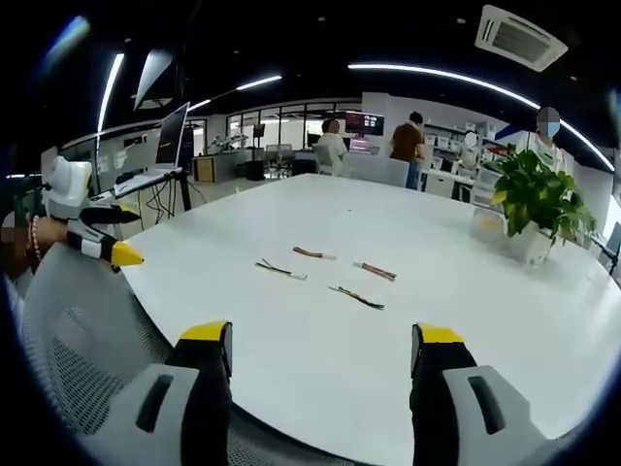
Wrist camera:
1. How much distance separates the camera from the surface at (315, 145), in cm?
The depth is 244.5 cm.
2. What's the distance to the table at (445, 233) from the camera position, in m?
About 0.532 m.
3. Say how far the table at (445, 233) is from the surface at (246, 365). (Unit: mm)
About 598 mm apart.
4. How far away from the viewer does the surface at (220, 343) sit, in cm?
It's 8.2 cm away.
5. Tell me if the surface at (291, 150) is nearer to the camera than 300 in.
yes
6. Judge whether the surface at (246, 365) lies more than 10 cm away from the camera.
yes
